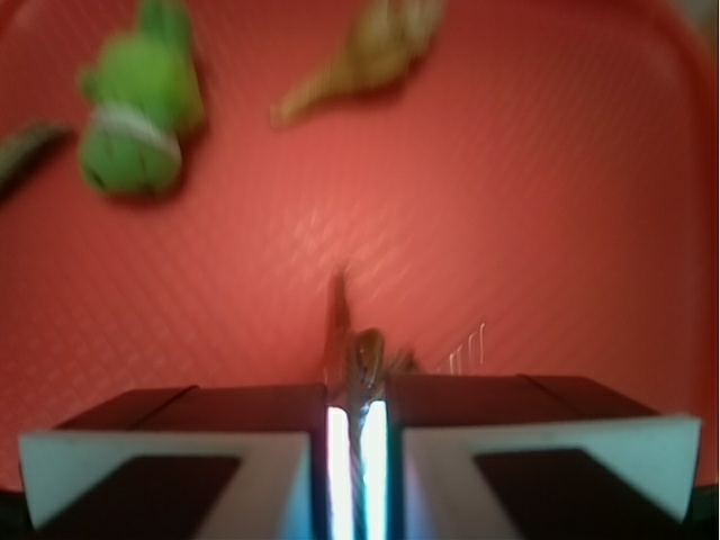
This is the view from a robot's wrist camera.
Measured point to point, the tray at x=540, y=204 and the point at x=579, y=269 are 34 mm apart.
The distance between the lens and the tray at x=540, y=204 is 165 mm.
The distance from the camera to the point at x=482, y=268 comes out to 160 mm.
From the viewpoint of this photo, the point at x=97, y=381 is 145 mm away.
